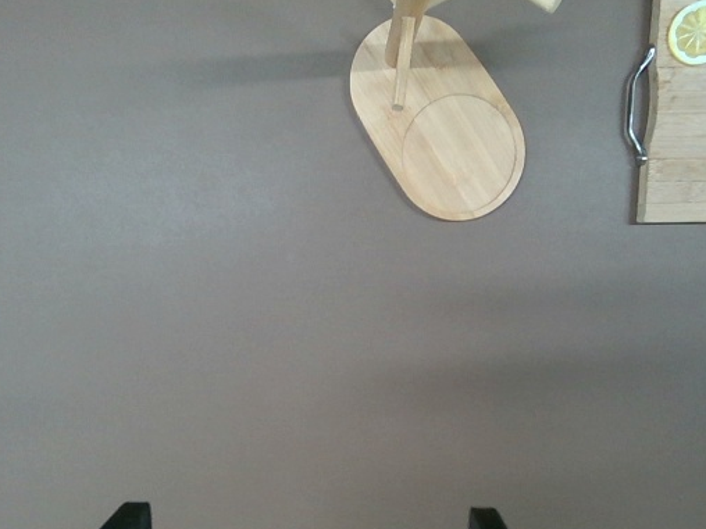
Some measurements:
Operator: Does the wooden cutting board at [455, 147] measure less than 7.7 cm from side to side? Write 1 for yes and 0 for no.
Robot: 0
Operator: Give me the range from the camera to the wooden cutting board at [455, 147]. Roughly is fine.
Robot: 56 cm
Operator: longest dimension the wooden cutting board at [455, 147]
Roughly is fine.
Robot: 22 cm
